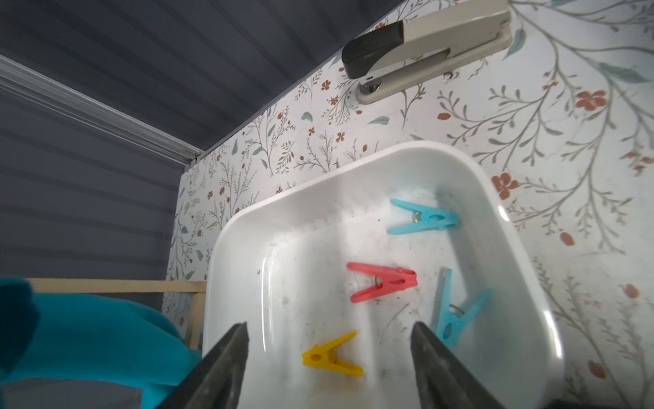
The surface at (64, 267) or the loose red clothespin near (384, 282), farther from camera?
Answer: The surface at (64, 267)
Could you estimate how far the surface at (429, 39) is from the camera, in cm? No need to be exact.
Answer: Roughly 21 cm
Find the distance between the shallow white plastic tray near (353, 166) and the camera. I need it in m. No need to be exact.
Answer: Roughly 0.18 m
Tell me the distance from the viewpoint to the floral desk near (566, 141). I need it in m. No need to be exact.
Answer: Roughly 0.17 m
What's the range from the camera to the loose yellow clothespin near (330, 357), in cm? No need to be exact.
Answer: Roughly 20 cm
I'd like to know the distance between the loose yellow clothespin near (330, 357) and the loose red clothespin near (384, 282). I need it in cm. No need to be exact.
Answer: Roughly 8 cm
